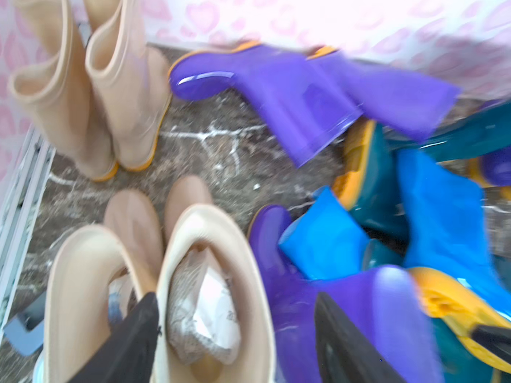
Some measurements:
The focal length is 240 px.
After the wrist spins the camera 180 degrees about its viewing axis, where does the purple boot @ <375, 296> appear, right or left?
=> Left
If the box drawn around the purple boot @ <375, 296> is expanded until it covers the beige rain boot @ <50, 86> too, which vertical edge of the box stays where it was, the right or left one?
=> Right
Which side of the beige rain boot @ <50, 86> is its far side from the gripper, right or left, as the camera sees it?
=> Left
